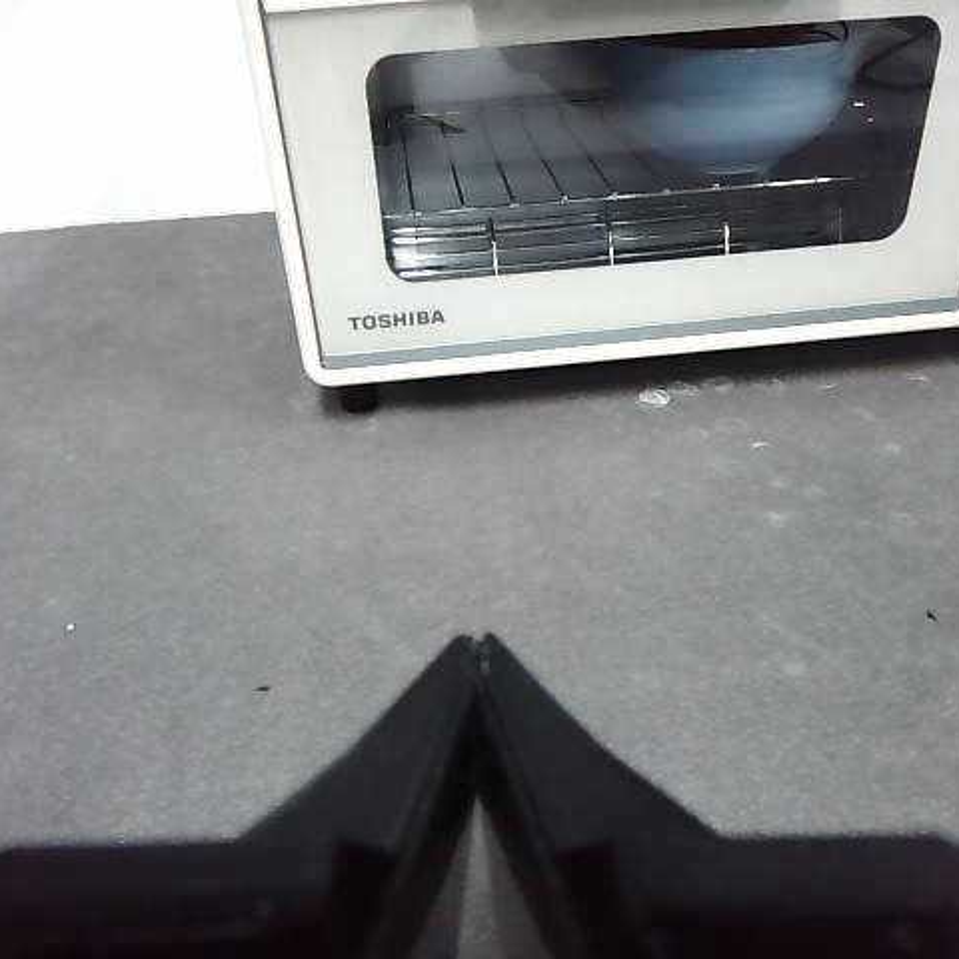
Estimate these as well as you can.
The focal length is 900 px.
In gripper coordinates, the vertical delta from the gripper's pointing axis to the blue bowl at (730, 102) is eight centimetres up.
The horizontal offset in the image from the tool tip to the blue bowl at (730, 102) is ten centimetres right.
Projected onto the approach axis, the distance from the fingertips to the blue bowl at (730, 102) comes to twenty-eight centimetres.
